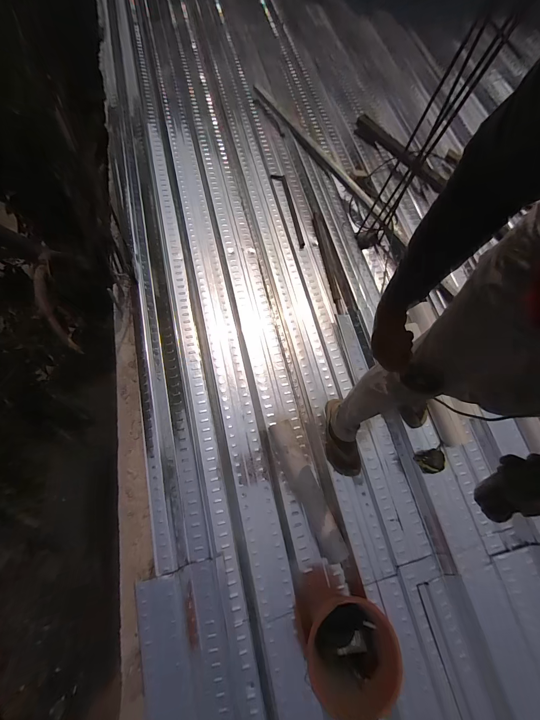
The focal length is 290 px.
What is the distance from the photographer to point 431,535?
1026 millimetres

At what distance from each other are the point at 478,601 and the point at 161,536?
109.2 centimetres

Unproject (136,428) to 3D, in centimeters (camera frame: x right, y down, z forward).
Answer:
(-49.7, 25.2, 108.4)

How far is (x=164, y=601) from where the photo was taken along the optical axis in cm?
83.7

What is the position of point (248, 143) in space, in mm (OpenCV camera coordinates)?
(-115, -1156, 1560)

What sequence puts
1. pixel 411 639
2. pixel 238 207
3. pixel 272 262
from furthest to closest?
pixel 238 207 → pixel 272 262 → pixel 411 639

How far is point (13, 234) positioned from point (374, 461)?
8.619ft

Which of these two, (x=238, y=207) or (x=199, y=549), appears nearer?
(x=199, y=549)

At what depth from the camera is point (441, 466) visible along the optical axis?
3.375 feet

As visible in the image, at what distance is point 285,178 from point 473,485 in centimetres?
162.7

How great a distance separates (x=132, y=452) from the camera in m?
1.05

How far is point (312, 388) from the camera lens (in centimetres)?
111.1

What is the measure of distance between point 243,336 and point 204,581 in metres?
0.81

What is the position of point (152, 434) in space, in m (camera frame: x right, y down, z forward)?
(-0.404, 0.255, 1.006)

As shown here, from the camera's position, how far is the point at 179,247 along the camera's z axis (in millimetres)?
1316

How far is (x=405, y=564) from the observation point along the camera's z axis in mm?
979

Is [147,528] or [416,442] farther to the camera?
[416,442]

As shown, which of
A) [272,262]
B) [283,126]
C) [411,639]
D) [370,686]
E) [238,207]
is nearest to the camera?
[370,686]

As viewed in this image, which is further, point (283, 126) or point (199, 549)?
point (283, 126)

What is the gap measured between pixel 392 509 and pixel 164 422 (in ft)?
2.86

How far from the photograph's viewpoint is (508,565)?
1039 mm

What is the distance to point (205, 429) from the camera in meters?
1.05

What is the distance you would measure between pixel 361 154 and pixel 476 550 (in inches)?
74.54
